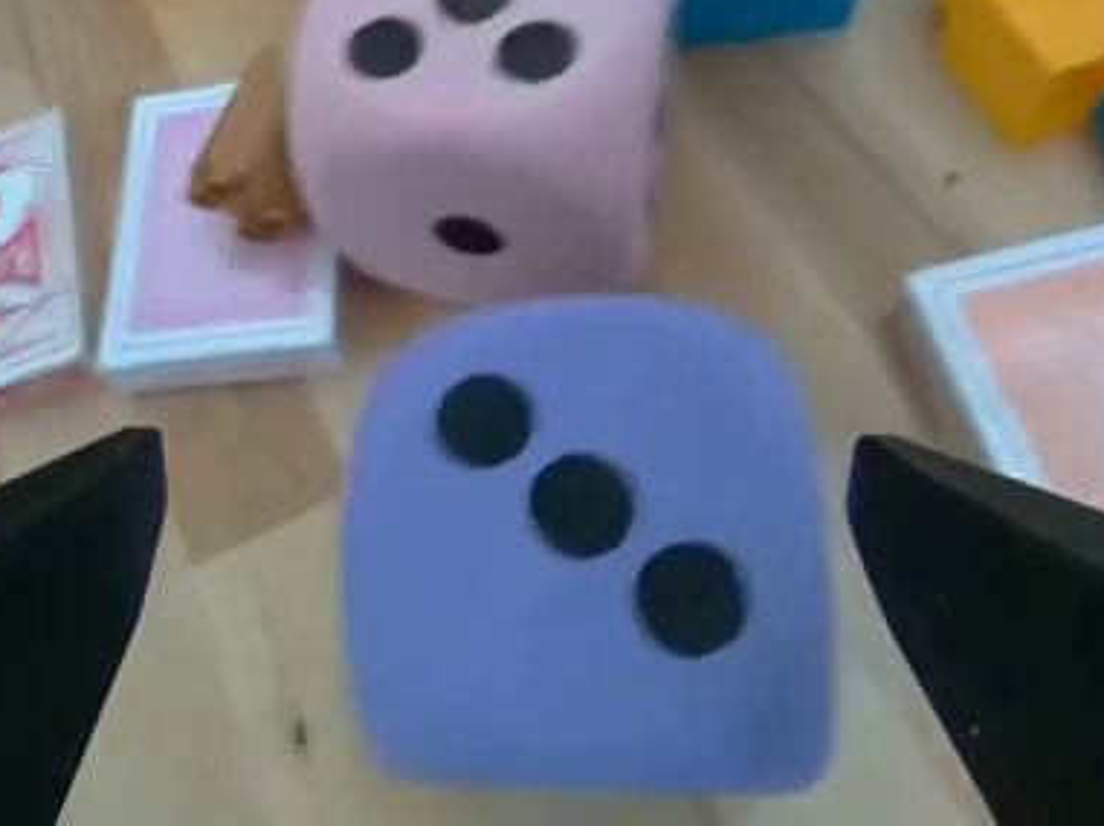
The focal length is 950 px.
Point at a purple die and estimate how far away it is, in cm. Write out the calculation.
Location: (583, 540)
Edges: (346, 544), (821, 544)
Span in pixels = 821 - 346 = 475 px
Real span ≈ 7.4 cm
Depth = focal length · real span / span in pixels = 950 · 7.4 / 475 = 14.8 cm
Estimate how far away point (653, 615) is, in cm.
14.1
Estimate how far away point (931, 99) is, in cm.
25.8
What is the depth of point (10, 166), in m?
0.290
